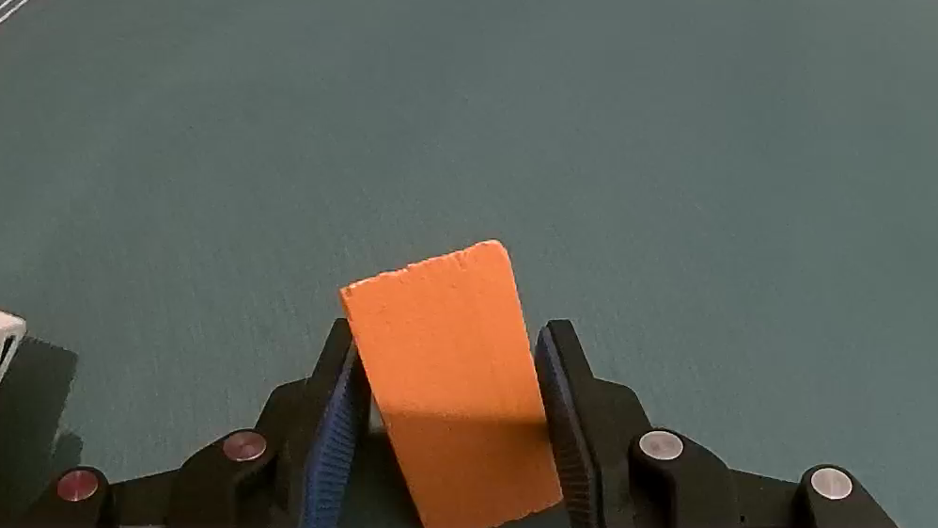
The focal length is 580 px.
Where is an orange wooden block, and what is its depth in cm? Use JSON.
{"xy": [455, 388], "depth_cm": 8.8}
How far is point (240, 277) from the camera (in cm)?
13.7
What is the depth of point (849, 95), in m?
0.19
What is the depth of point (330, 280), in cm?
13.9
